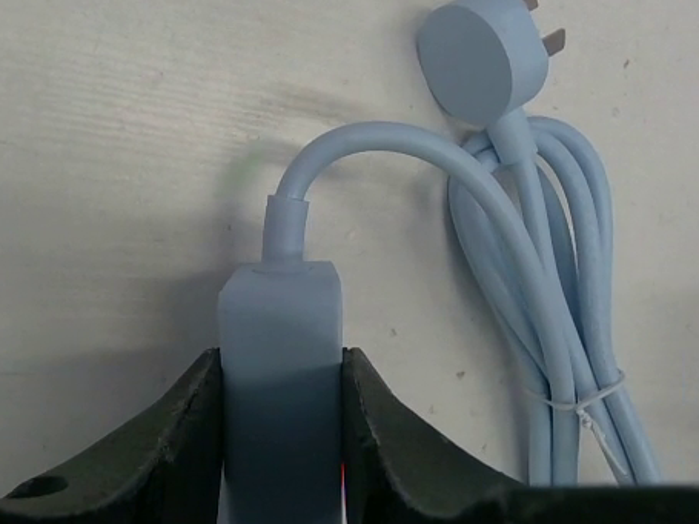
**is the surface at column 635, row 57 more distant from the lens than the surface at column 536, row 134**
Yes.

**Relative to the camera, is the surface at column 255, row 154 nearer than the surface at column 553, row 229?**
Yes.

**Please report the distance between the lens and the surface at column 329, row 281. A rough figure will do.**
About 127 mm.

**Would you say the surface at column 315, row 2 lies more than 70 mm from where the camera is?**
Yes.

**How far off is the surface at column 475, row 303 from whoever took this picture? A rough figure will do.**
About 206 mm.

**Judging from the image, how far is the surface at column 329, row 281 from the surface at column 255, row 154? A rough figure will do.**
About 53 mm.

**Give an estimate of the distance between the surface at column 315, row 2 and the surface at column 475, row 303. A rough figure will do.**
About 109 mm.

